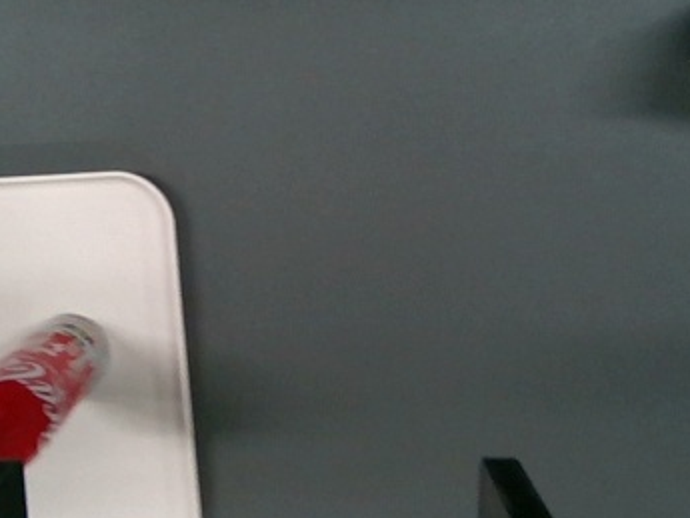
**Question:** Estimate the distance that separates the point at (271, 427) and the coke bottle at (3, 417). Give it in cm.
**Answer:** 18.6

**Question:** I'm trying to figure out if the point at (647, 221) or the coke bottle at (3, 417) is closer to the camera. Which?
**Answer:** coke bottle at (3, 417)

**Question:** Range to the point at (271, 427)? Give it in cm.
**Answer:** 50.4

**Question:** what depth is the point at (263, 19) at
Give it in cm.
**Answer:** 44.6

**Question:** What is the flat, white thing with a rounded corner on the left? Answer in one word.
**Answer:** Tray

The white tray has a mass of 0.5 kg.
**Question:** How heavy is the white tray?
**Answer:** 0.5 kg

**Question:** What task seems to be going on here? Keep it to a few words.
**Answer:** Picking or placing a can

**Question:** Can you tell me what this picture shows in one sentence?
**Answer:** A red and silver can with white lettering lies on a white tray at the left of a plain dark grey surface, with dark gripper tips at the bottom edge.

